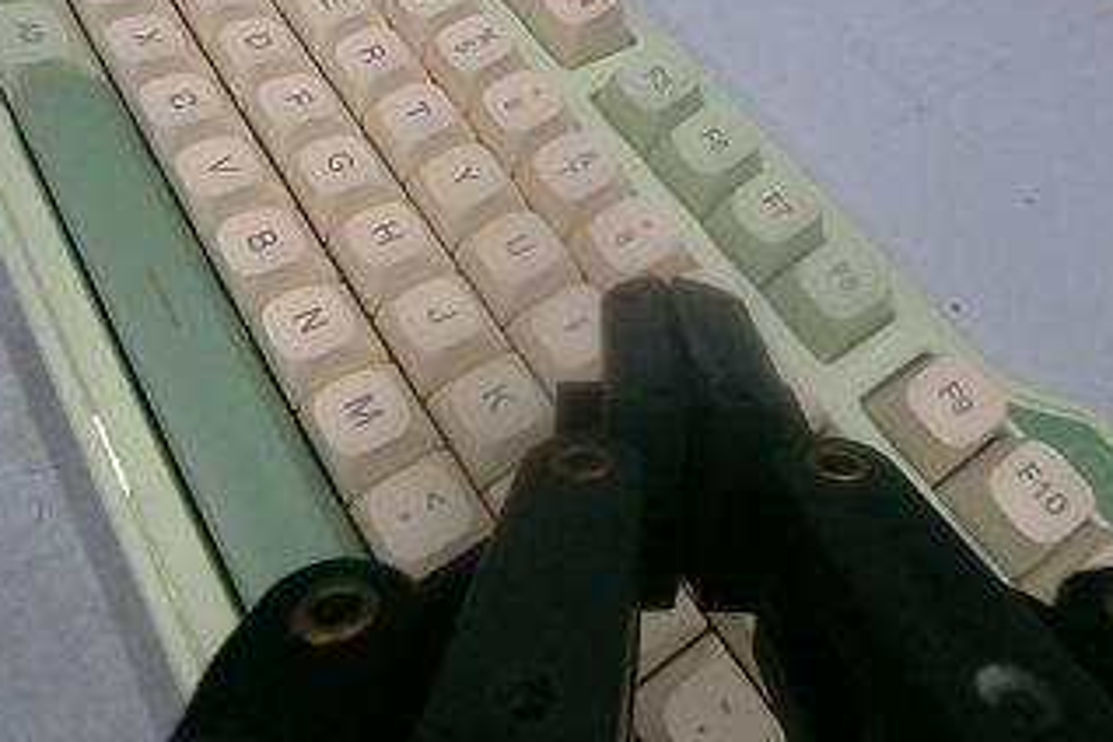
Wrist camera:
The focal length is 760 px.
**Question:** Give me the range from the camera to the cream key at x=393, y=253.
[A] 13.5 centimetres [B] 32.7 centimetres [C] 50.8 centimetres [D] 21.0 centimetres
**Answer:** A

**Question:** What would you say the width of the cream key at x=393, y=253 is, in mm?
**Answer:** 16 millimetres.

